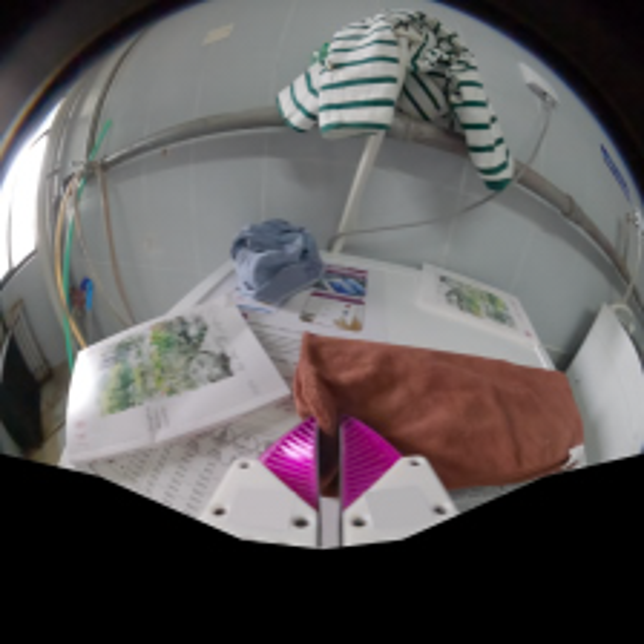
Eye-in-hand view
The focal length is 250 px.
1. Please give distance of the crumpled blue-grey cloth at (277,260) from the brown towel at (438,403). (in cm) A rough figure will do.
28 cm
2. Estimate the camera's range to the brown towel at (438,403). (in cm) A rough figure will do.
20 cm
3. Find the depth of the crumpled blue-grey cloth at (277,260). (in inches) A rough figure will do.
14 in
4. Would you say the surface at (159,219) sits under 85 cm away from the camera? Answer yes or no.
yes
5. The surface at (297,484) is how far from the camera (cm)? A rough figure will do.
8 cm
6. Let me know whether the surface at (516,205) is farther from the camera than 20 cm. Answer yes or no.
yes
